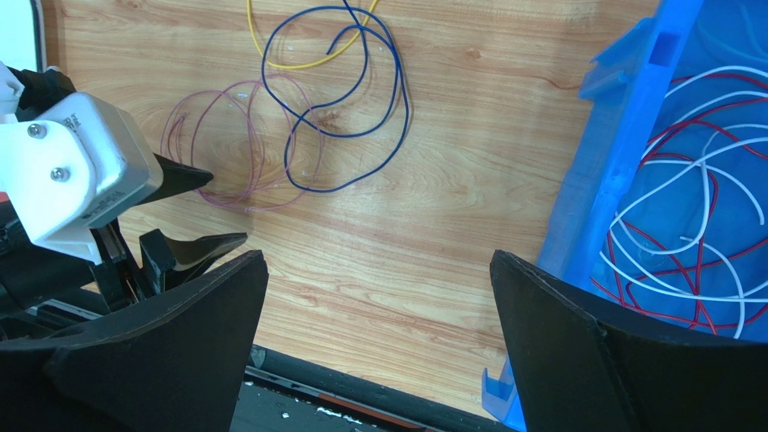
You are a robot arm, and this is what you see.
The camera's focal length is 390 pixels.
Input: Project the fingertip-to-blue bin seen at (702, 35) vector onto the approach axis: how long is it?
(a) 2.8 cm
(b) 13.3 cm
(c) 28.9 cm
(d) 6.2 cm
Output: b
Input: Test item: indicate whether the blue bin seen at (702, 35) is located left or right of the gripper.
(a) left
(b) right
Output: b
